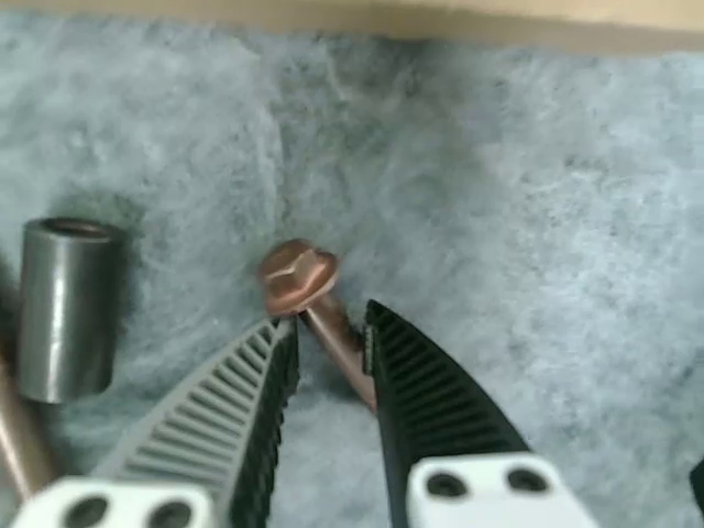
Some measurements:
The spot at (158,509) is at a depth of 70 millimetres.
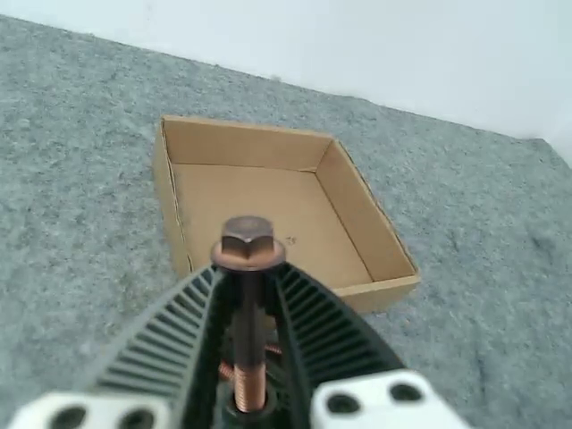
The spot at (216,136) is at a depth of 317 millimetres.
